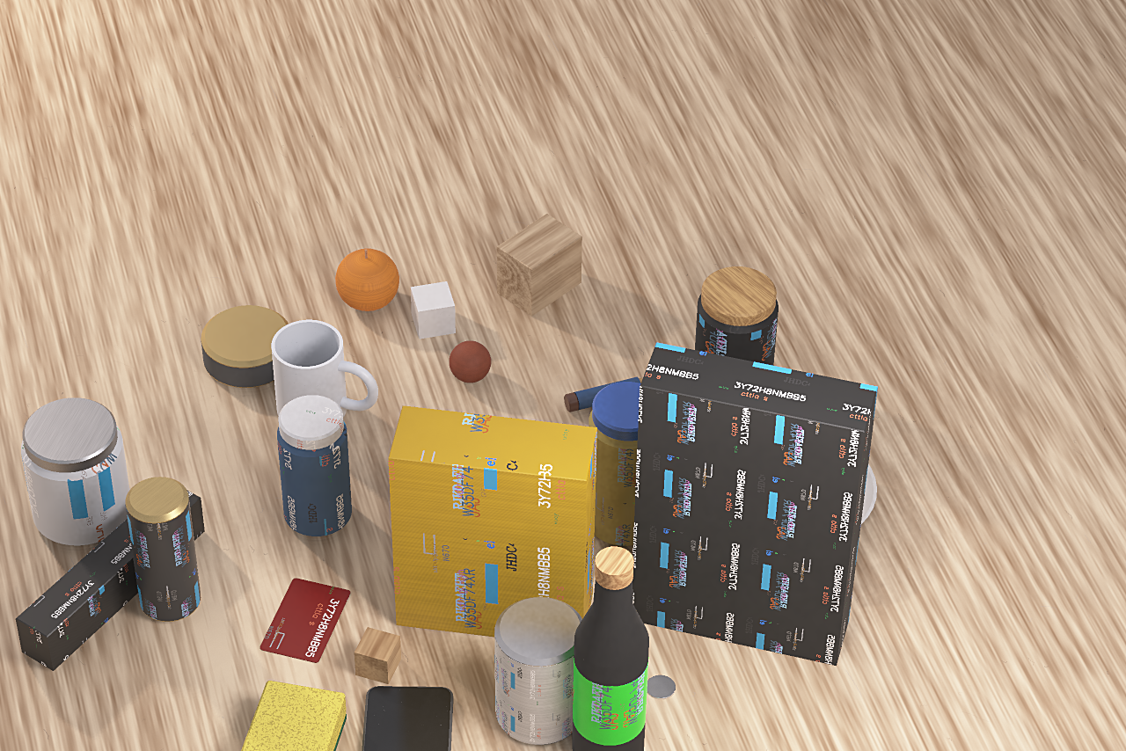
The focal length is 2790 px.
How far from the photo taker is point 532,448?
2278 millimetres

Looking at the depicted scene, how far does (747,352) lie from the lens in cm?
255.9

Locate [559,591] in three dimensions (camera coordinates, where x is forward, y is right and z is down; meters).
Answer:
(2.352, -0.003, 0.182)

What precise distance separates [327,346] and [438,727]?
0.429 m

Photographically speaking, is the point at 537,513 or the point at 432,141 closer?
the point at 537,513

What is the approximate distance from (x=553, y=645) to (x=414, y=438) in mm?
204

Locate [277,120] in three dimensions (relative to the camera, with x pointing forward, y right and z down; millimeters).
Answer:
(2911, -298, -267)

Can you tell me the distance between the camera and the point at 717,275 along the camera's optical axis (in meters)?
2.568

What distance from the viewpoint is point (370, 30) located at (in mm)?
3023

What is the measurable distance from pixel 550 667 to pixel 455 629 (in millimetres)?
178

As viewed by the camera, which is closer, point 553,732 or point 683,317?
point 553,732

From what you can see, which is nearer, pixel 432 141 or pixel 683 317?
pixel 683 317

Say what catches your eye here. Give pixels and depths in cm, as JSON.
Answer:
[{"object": "block", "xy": [377, 655], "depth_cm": 235.2}, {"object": "box", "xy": [488, 516], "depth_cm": 230.1}]

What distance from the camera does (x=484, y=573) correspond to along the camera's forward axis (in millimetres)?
2351

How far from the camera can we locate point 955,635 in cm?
241.4

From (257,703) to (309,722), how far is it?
2.92 inches

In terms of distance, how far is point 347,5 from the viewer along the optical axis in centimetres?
305.4

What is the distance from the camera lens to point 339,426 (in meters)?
2.413
